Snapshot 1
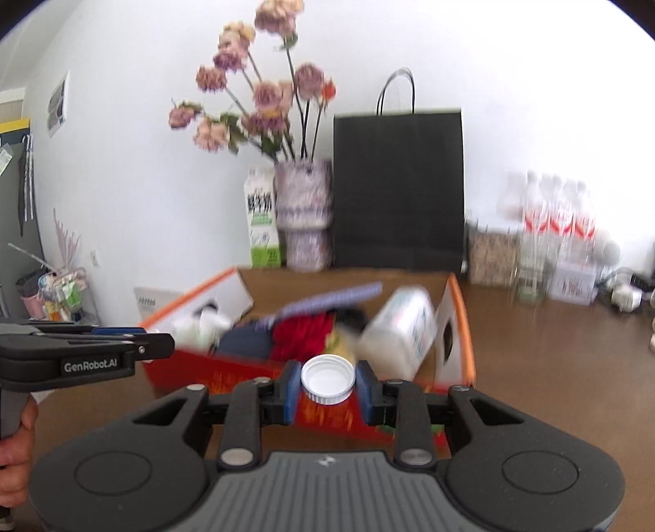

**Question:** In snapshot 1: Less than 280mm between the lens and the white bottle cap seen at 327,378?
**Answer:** yes

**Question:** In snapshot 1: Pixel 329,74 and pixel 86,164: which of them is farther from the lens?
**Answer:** pixel 86,164

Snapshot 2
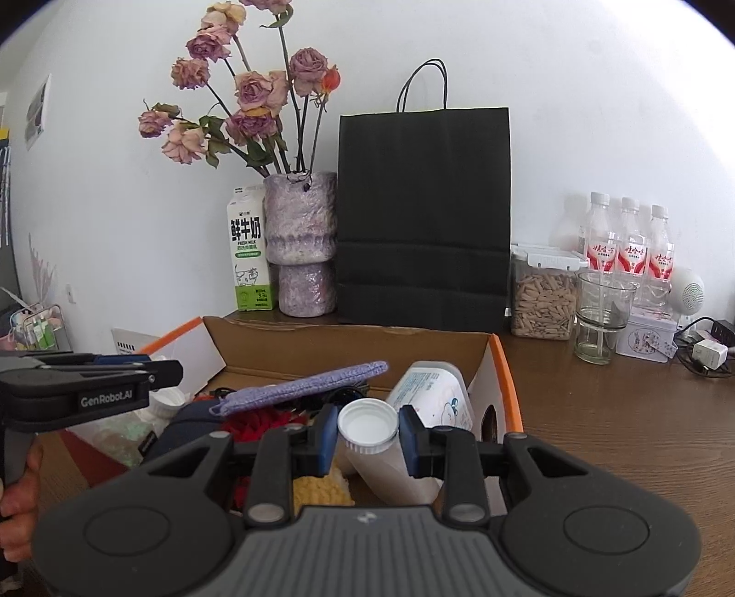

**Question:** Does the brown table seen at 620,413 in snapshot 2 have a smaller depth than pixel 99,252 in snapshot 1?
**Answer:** yes

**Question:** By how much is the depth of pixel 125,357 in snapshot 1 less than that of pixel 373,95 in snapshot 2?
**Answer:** 375mm

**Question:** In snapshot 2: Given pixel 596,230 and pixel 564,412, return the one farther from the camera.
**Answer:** pixel 596,230

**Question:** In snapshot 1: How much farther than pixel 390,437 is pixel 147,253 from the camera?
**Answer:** 819mm

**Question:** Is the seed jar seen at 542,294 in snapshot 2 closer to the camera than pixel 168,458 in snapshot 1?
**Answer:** no

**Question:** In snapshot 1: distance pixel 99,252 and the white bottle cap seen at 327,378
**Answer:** 1605mm

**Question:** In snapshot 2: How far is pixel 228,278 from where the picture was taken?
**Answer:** 745mm

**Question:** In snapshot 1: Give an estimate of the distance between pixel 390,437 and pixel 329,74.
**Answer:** 724mm

